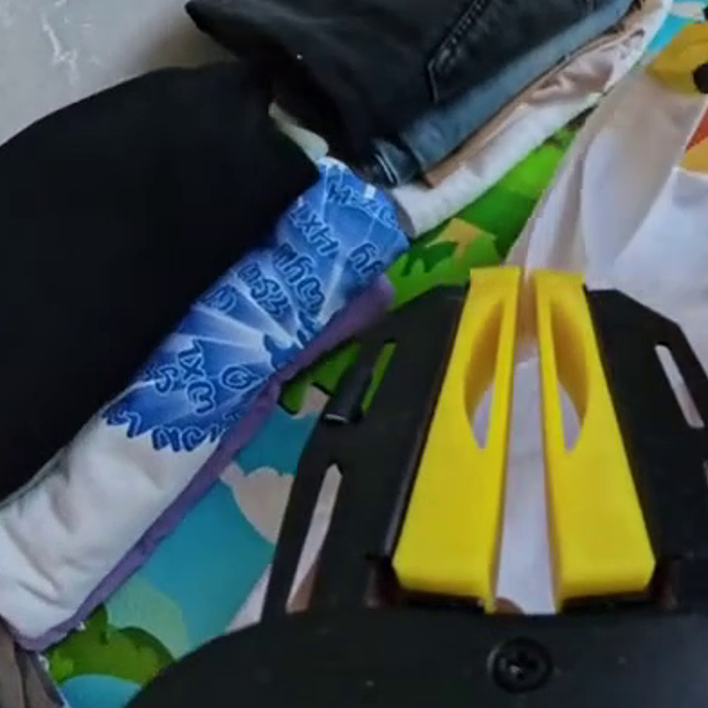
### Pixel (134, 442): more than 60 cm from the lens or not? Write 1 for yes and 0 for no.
0

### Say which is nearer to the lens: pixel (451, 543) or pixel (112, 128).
Pixel (451, 543)

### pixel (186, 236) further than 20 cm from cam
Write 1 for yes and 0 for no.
1

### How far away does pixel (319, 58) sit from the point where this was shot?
31.9 cm

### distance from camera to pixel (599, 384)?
8.2 cm

